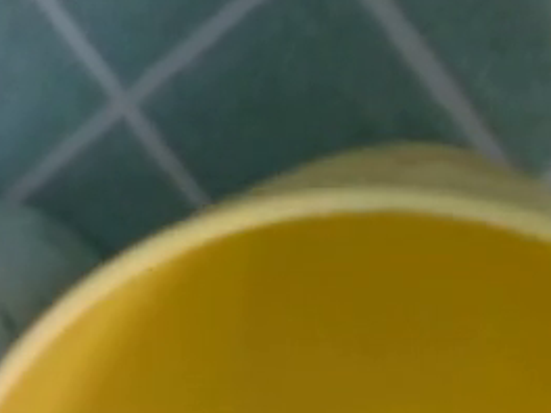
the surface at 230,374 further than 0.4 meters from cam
nope
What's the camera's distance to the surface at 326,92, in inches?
Looking through the camera, the surface at 326,92 is about 7.2 inches away.
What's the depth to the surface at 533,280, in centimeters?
The camera is separated from the surface at 533,280 by 17.7 centimeters.
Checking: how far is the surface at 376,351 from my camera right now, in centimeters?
Looking through the camera, the surface at 376,351 is about 18.3 centimeters away.
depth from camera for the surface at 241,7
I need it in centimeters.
The surface at 241,7 appears at a camera distance of 18.4 centimeters.
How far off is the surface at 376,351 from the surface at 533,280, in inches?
The distance from the surface at 533,280 to the surface at 376,351 is 1.0 inches.
